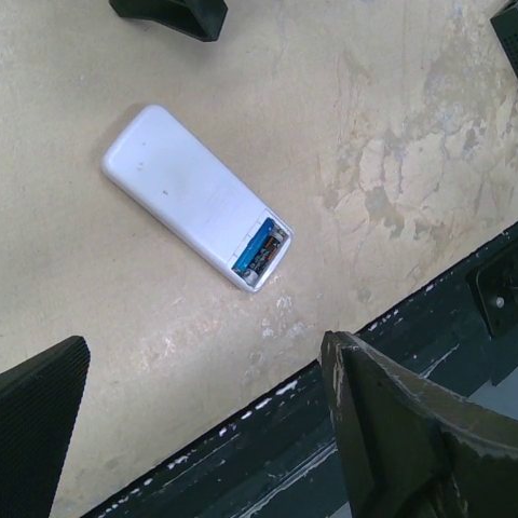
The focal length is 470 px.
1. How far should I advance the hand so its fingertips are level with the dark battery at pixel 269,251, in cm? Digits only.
13.7
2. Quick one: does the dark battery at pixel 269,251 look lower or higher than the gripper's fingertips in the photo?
higher
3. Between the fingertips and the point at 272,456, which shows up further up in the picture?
the fingertips
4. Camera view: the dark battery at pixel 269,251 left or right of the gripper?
right
